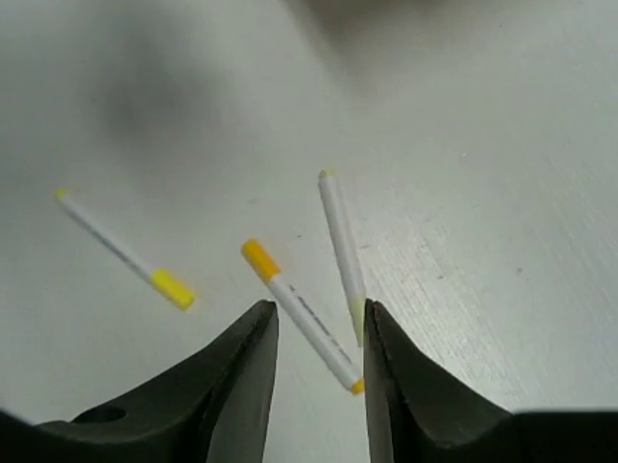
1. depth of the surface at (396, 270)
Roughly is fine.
37 cm
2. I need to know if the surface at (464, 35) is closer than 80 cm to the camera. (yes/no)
Yes
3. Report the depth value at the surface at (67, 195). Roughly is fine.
40 cm
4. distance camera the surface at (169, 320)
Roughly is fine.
37 cm
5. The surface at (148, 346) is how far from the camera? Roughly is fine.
36 cm
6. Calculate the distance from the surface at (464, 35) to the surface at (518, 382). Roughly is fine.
26 cm
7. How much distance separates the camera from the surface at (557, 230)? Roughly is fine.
38 cm
